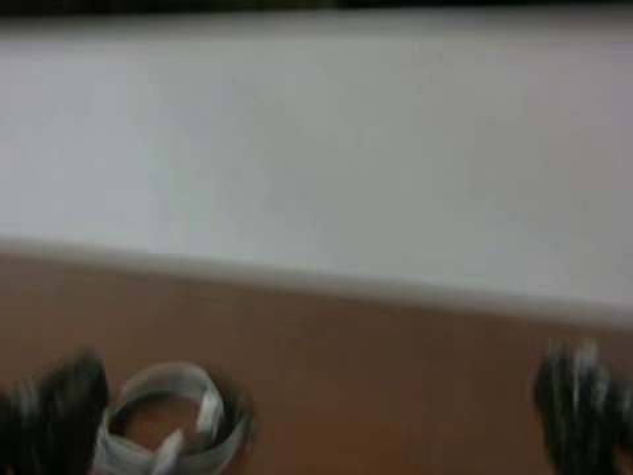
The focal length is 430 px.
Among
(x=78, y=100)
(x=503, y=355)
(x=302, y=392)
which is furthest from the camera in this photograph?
(x=78, y=100)

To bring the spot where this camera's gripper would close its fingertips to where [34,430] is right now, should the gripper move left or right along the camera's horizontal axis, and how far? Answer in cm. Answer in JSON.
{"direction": "left", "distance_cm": 4.6}

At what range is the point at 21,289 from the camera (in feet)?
2.134

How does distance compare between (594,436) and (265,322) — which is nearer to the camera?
(594,436)

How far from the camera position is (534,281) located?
1.993ft

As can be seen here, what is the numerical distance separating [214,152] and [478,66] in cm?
38.7

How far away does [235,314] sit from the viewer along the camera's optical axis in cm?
59.5

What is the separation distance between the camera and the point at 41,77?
2.225 feet

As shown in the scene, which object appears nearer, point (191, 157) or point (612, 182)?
point (612, 182)

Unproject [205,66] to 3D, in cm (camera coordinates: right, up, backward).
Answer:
(-16.1, 24.7, -61.5)

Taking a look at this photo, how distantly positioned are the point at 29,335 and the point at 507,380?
1.891 feet

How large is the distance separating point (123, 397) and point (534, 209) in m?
0.550

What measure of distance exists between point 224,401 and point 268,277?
0.283m

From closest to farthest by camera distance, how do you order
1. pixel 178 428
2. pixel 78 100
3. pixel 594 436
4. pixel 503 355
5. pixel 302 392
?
pixel 594 436 < pixel 178 428 < pixel 302 392 < pixel 503 355 < pixel 78 100

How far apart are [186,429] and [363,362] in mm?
207

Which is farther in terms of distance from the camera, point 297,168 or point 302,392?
point 297,168

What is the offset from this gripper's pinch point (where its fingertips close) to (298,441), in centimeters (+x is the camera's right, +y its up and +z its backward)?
(-1.5, -15.1, -29.4)

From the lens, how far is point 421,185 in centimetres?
59.9

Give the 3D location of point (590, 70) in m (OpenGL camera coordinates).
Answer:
(0.331, 0.202, -0.515)

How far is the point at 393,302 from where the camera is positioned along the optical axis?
63.7 centimetres

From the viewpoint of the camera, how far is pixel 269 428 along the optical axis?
402 mm

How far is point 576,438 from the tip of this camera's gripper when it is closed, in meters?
0.053

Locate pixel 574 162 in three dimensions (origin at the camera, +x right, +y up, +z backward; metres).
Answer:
(0.331, 0.096, -0.549)

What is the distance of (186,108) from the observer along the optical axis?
2.102ft

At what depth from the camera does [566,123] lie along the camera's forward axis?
53.7cm

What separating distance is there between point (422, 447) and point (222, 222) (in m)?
0.444

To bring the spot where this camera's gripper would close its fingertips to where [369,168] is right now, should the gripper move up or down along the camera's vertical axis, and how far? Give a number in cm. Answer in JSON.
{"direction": "up", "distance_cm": 13.2}
